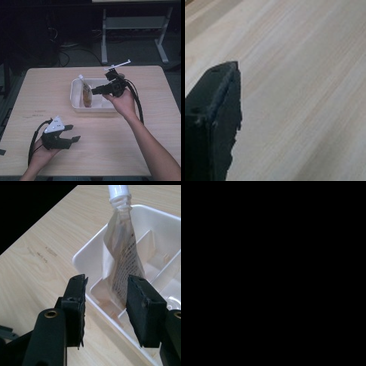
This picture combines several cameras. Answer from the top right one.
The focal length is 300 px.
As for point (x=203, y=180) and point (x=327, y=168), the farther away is point (x=327, y=168).
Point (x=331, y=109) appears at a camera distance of 17.7 cm.
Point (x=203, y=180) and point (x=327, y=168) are 9.6 cm apart.
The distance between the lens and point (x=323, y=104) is 17.9 cm.
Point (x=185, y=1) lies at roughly 22.6 cm from the camera.
